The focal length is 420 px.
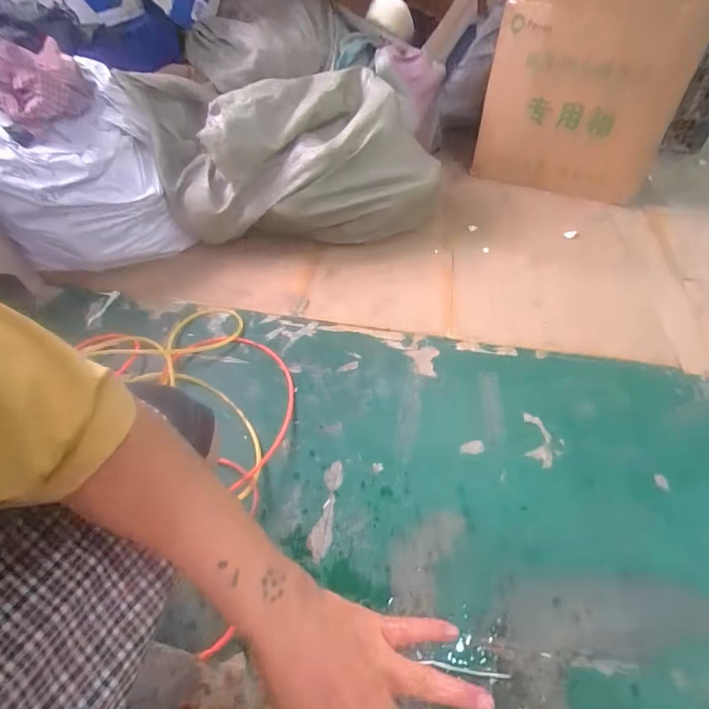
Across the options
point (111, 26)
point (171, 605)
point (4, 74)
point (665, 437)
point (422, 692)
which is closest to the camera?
point (422, 692)

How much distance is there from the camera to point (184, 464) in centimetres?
31.2

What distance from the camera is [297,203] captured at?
48.17 inches

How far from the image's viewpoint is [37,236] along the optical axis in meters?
1.09

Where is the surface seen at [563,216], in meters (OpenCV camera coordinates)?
(0.730, -0.481, 1.480)

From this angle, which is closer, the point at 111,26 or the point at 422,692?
the point at 422,692

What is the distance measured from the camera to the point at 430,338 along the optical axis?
1.10 m

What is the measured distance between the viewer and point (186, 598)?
69.2 cm

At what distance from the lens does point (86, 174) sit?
1.03 meters

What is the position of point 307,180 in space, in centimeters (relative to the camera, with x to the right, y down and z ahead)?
(-13.3, -49.4, 120.1)

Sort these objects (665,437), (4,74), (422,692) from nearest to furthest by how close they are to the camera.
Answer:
(422,692) < (665,437) < (4,74)

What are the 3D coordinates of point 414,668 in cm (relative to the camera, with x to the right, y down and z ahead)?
(4.2, 21.7, 29.4)

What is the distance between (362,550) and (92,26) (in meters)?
1.54

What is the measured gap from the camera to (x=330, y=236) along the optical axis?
4.569ft

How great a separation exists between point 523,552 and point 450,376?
40.9cm

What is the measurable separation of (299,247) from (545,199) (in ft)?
3.03

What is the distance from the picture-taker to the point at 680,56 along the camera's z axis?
125.7 centimetres

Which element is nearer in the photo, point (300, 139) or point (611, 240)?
point (300, 139)

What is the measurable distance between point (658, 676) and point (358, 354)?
30.37 inches

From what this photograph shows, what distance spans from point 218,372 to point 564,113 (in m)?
1.42

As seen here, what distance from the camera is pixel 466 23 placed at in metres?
1.66

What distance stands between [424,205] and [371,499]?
0.90 m
